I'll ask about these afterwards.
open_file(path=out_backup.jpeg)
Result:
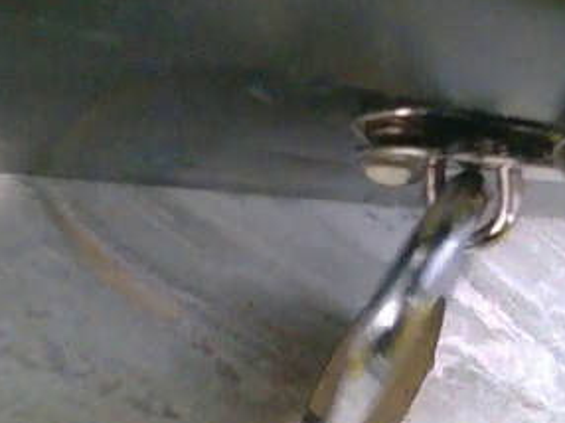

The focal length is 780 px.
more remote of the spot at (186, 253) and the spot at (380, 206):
The spot at (380, 206).
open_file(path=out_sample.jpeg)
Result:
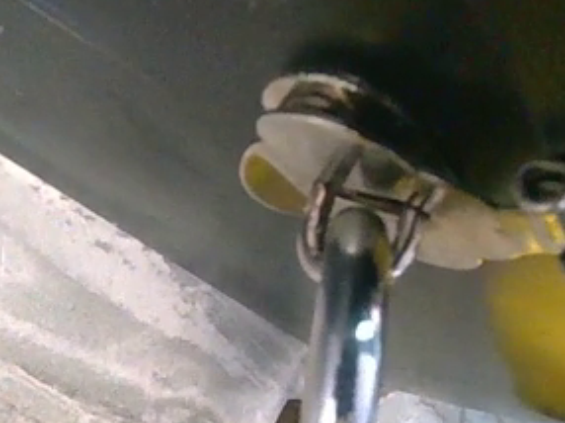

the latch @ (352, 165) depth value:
2.7 inches.
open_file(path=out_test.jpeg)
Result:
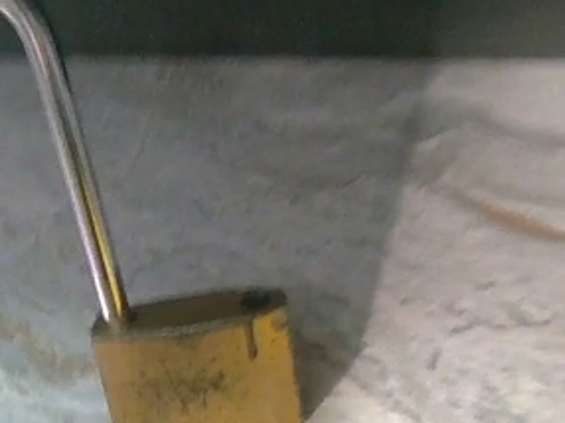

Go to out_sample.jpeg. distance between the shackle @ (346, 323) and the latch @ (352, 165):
0.6 inches.
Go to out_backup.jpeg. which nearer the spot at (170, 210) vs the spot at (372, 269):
The spot at (170, 210).
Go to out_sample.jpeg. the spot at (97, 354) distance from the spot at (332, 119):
2.5 inches.
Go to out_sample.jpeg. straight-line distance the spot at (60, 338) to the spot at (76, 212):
0.7 inches.
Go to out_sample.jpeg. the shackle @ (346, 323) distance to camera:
2.5 inches.
